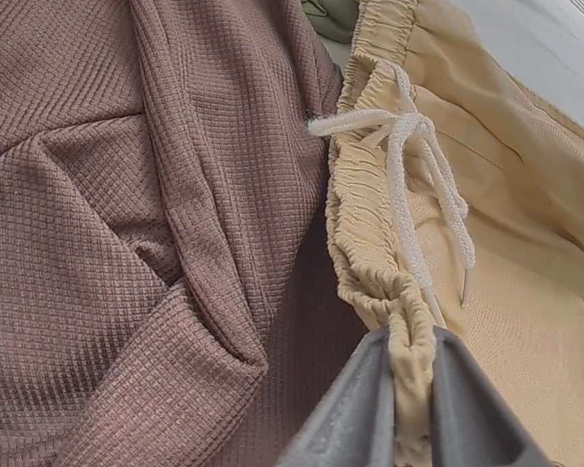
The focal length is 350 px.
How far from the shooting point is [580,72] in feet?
1.432

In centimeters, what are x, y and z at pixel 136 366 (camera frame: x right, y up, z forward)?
(-5.0, -4.2, 11.3)

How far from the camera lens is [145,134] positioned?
128mm

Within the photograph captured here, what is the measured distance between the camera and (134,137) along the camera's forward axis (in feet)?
0.413

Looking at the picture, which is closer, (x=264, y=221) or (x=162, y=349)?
(x=162, y=349)

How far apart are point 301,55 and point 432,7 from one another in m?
0.077

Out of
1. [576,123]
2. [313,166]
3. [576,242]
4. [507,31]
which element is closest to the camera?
[313,166]

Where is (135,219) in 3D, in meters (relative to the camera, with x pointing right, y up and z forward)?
(-0.056, 0.003, 0.129)

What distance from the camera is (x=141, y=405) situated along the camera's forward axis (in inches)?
4.28

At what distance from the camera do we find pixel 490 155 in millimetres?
175

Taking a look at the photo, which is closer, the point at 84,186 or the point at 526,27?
the point at 84,186

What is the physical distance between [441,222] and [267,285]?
0.271 ft

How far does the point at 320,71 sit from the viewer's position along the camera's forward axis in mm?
179

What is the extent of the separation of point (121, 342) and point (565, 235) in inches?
10.62

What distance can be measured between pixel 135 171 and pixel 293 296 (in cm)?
8.0

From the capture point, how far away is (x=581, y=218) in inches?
7.53

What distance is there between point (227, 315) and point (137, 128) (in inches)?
2.88

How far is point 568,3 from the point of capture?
69.6 cm

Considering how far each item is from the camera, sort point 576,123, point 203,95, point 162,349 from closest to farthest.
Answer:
point 162,349
point 203,95
point 576,123

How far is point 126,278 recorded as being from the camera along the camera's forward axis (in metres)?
0.121

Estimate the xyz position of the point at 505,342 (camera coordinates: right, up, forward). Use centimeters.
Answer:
(11.1, -6.6, 17.2)

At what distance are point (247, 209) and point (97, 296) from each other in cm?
6.3

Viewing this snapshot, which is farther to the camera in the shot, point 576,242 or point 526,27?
point 526,27
